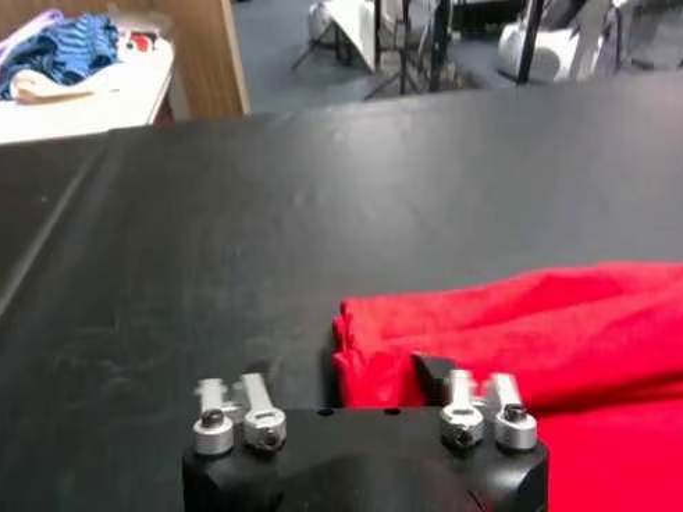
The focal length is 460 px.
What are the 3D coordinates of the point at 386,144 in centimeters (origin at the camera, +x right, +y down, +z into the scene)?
(5.1, -12.8, 52.5)

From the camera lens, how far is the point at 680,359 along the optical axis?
0.26 m

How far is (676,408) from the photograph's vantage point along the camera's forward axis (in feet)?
0.85

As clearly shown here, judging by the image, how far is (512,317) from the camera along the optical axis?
29.2 centimetres

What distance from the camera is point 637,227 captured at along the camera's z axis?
391 mm

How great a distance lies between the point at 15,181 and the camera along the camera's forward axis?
49.9 cm

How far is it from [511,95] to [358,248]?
0.38 metres

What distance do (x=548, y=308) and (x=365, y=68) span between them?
3.15m

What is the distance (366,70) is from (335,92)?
42.2 cm

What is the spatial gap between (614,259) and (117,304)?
0.39 meters

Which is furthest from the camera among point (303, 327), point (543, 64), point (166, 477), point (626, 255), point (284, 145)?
point (543, 64)

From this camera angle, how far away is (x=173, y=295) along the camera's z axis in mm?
348

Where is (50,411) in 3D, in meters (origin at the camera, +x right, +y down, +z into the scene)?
(-0.178, 0.095, 0.273)

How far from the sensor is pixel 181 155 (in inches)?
20.74

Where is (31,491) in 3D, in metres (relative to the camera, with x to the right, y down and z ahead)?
(-0.165, 0.125, 0.237)

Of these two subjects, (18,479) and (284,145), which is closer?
(18,479)

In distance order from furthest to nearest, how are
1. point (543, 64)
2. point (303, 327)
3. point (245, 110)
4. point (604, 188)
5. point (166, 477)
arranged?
point (543, 64) > point (245, 110) > point (604, 188) > point (303, 327) > point (166, 477)

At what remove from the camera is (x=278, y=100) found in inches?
111.09

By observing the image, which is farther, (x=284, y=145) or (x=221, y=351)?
(x=284, y=145)

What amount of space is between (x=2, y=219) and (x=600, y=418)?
0.53m

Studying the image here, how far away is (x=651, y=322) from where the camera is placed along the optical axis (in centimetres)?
26.4

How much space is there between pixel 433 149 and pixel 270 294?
10.69 inches

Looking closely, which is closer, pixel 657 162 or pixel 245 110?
pixel 657 162
